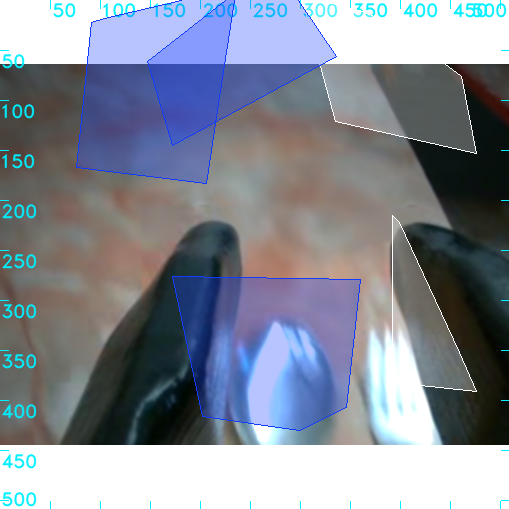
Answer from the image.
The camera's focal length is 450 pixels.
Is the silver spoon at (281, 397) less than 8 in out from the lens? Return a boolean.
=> True
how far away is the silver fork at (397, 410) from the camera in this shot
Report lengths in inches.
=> 6.8 in
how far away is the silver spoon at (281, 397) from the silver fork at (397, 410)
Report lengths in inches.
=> 1.9 in
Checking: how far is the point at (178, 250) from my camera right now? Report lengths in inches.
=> 3.2 in
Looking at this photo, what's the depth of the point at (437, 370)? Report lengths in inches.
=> 3.1 in
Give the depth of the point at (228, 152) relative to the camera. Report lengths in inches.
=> 13.3 in
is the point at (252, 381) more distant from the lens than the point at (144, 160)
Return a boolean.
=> False
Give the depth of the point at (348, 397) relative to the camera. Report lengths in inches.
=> 7.0 in
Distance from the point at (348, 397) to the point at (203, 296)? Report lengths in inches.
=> 5.1 in
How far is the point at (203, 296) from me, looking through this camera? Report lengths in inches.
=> 2.6 in
